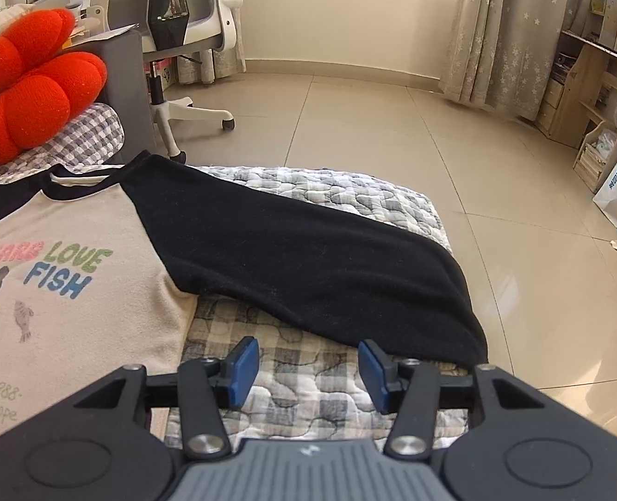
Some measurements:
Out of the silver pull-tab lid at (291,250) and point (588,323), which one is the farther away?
Silver pull-tab lid not found.
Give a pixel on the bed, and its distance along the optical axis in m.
(319,187), 0.345 m
